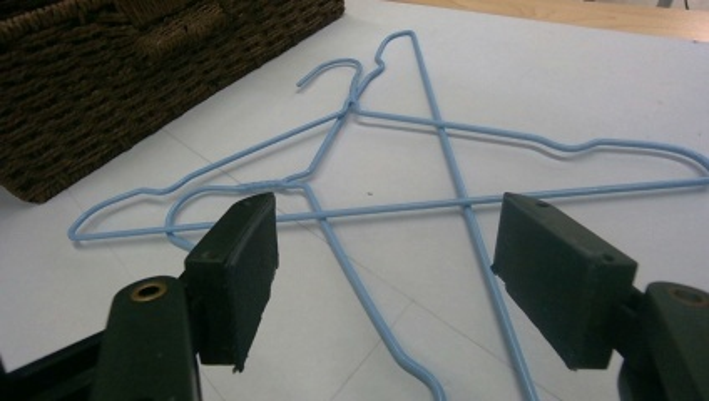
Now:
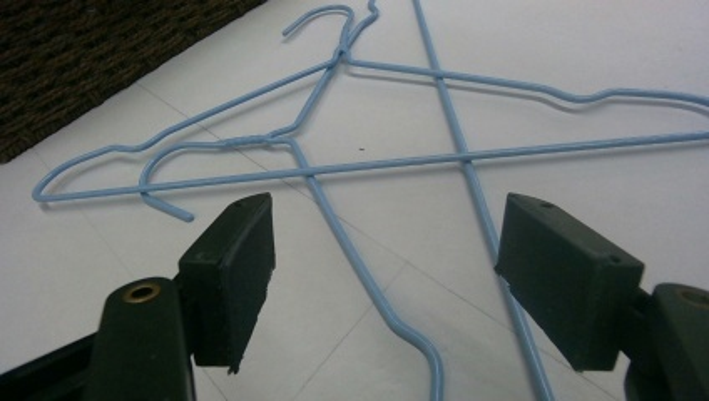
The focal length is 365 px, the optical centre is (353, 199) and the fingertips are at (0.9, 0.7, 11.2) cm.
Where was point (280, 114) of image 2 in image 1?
[294, 160]
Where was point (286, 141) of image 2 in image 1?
[300, 185]
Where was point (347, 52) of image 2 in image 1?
[356, 102]
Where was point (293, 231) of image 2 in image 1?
[307, 270]
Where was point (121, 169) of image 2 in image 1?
[148, 211]
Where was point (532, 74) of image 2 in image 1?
[526, 124]
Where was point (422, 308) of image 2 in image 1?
[426, 343]
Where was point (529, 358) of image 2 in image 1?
[526, 393]
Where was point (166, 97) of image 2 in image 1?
[190, 143]
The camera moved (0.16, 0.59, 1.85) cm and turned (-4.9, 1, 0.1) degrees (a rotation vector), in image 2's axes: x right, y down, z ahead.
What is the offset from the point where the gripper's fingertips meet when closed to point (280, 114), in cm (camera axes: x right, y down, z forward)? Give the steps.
Same point in image 1: (294, 160)
Lens distortion: small
Corrected for the turn = (294, 160) rotated by (4.9, -1, -0.1) degrees = (287, 128)
Shift in y = 128 - 114 = 14 px
Pixels from centre = 128 - 199 = -71 px
Depth = (focal length × move down - pixels from centre × move ahead) / shift = (365 × 0.59 - (-71) × 1.85) / 14 = (215.35 - (-131.35)) / 14 = 346.7 / 14 = 24.8 cm
Right of the camera = (x - centre x) × depth / focal length = (280 - 353) × 24.8 / 365 = -5.0 cm
Down from the camera = (y - centre y) × depth / focal length = (114 - 199) × 24.8 / 365 = -5.8 cm
Offset = (right, down, depth) - fingertips = (-5.0, -5.8, 24.8) - (0.9, 0.7, 11.2) = (-5.9, -6.5, 13.6) cm
Between the fingers? no
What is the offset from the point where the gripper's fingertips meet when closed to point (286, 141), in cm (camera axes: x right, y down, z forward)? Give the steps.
Same point in image 1: (300, 185)
Lens distortion: small
Corrected for the turn = (300, 185) rotated by (4.9, -1, -0.1) degrees = (293, 154)
Shift in y = 154 - 141 = 13 px
Pixels from centre = 154 - 199 = -45 px
Depth = (focal length × move down - pixels from centre × move ahead) / shift = (365 × 0.59 - (-45) × 1.85) / 13 = (215.35 - (-83.25)) / 13 = 298.6 / 13 = 23.0 cm
Right of the camera = (x - centre x) × depth / focal length = (286 - 353) × 23.0 / 365 = -4.2 cm
Down from the camera = (y - centre y) × depth / focal length = (141 - 199) × 23.0 / 365 = -3.7 cm
Offset = (right, down, depth) - fingertips = (-4.2, -3.7, 23.0) - (0.9, 0.7, 11.2) = (-5.1, -4.4, 11.8) cm
Between the fingers? no
